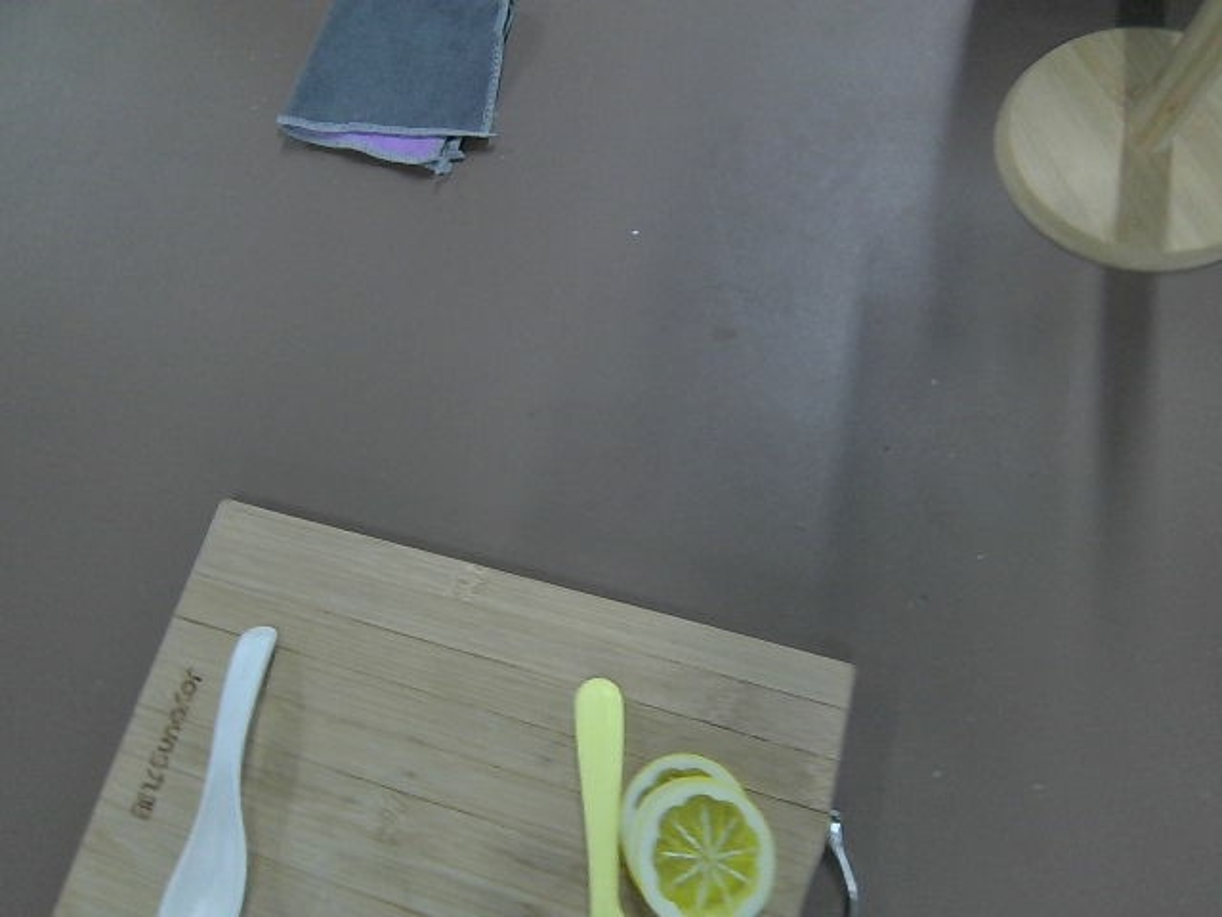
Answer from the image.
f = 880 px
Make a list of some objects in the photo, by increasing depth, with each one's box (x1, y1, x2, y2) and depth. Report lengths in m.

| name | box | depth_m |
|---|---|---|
| lemon slice | [626, 776, 775, 917] | 0.367 |
| lemon slice | [621, 753, 741, 858] | 0.385 |
| silver metal handle | [827, 810, 859, 917] | 0.385 |
| white spoon | [158, 627, 277, 917] | 0.392 |
| yellow plastic utensil | [575, 678, 624, 917] | 0.397 |
| wooden cutting board | [55, 502, 853, 917] | 0.408 |
| round wooden stand | [995, 0, 1222, 271] | 0.470 |
| gray cloth | [277, 0, 512, 172] | 0.545 |

